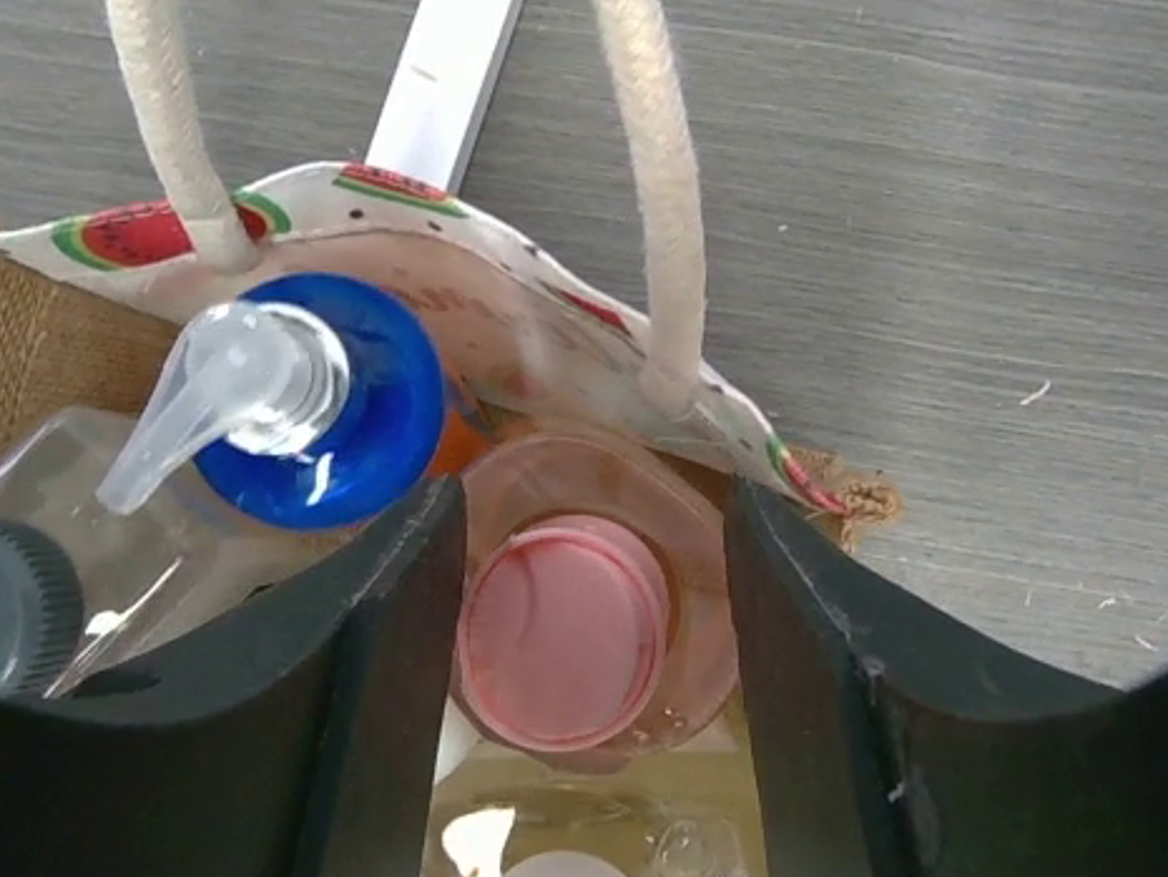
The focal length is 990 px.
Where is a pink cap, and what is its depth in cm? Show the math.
Location: (566, 609)
Endpoints: (553, 750), (572, 517)
Size in the image = √((572 - 553)² + (750 - 517)²) = 234 px
True size ≈ 3.8 cm
Distance from the camera = focal length × true size / size in the image = 990 × 3.8 / 234 = 16.1 cm
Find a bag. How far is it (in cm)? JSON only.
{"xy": [54, 315], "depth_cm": 22.2}
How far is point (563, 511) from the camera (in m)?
0.172
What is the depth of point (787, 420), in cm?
33.5
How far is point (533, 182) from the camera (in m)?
0.347
